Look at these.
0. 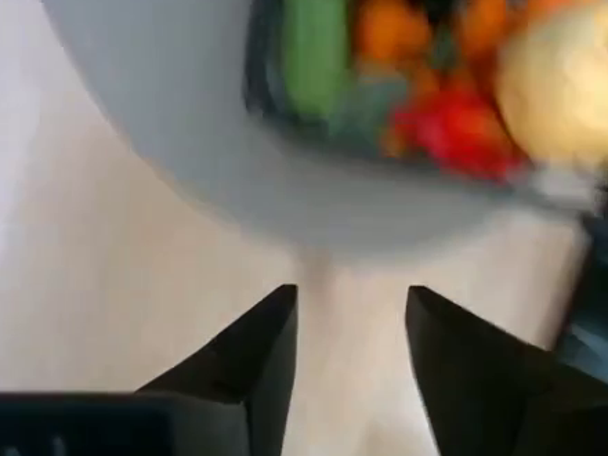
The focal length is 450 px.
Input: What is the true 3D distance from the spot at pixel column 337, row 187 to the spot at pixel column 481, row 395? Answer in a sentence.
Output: Between the spot at pixel column 337, row 187 and the spot at pixel column 481, row 395, the distance is 0.206 meters.
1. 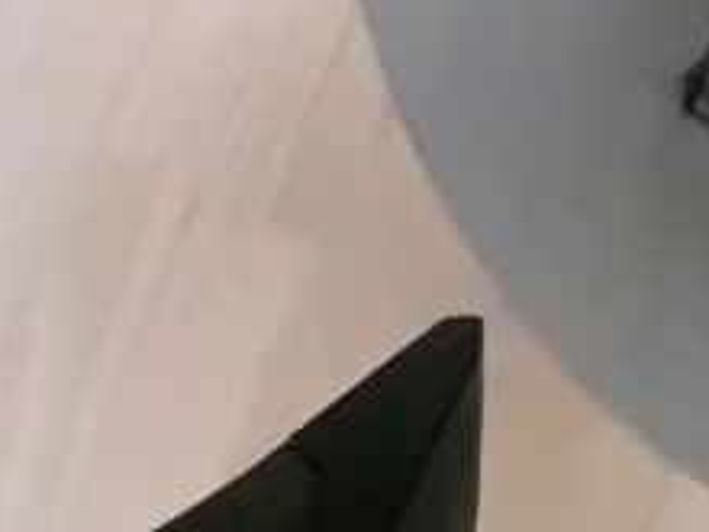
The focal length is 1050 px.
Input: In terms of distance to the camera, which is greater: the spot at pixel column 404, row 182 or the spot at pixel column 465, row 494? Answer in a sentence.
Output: For the spot at pixel column 404, row 182 versus the spot at pixel column 465, row 494, the deeper object is the spot at pixel column 404, row 182.
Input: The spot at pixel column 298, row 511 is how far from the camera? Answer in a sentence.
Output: Looking through the camera, the spot at pixel column 298, row 511 is about 0.068 meters away.
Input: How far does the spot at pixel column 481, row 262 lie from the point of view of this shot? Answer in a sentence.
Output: The distance from the camera to the spot at pixel column 481, row 262 is 0.219 meters.
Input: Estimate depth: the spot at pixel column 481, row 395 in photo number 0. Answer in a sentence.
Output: Measured from the camera, the spot at pixel column 481, row 395 in photo number 0 is 0.067 meters away.
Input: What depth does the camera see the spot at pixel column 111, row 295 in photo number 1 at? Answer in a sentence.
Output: The estimated depth of the spot at pixel column 111, row 295 in photo number 1 from the camera is 0.212 meters.
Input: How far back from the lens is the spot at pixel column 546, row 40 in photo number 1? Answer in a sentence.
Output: Looking through the camera, the spot at pixel column 546, row 40 in photo number 1 is about 0.214 meters away.
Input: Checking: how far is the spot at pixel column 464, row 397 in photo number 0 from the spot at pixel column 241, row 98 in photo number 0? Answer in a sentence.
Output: The straight-line distance between the spot at pixel column 464, row 397 in photo number 0 and the spot at pixel column 241, row 98 in photo number 0 is 0.198 meters.
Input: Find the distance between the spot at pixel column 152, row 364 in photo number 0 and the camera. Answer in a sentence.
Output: The distance from the camera to the spot at pixel column 152, row 364 in photo number 0 is 0.242 meters.
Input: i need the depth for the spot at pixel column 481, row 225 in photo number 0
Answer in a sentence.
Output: The depth of the spot at pixel column 481, row 225 in photo number 0 is 0.322 meters.
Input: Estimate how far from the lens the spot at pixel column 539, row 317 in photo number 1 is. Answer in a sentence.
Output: The distance from the camera to the spot at pixel column 539, row 317 in photo number 1 is 0.222 meters.
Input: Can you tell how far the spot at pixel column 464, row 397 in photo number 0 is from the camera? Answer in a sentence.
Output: The distance between the lens and the spot at pixel column 464, row 397 in photo number 0 is 0.072 meters.
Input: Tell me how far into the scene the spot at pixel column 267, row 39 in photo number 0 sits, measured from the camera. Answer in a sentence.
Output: From where the picture was taken, the spot at pixel column 267, row 39 in photo number 0 is about 0.235 meters away.
